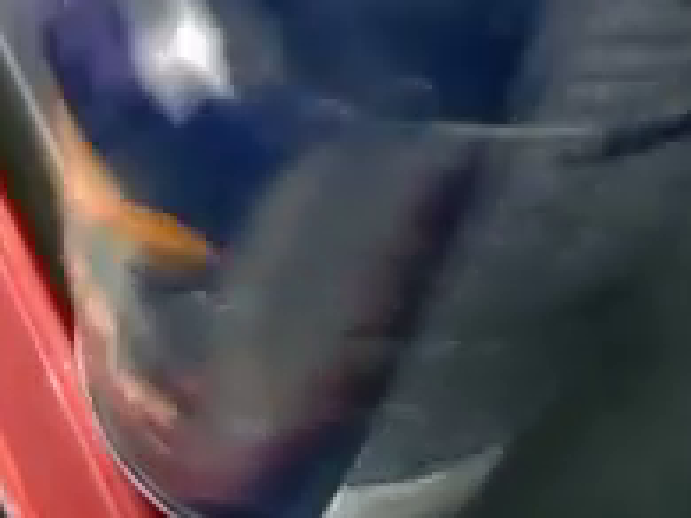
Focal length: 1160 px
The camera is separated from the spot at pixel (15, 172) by 19.7 cm.
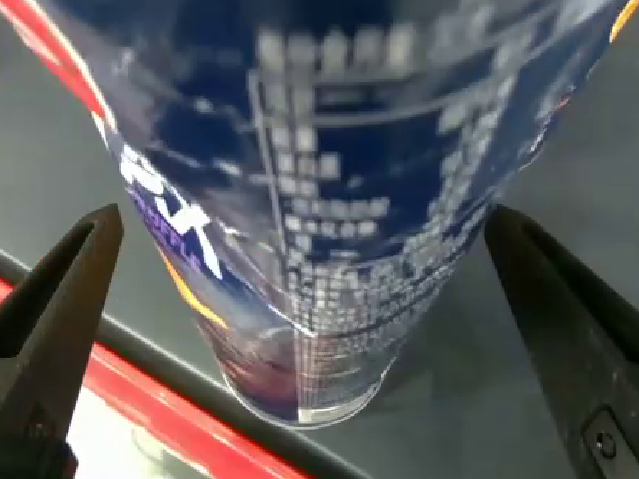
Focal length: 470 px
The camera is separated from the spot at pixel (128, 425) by 17.5 cm.
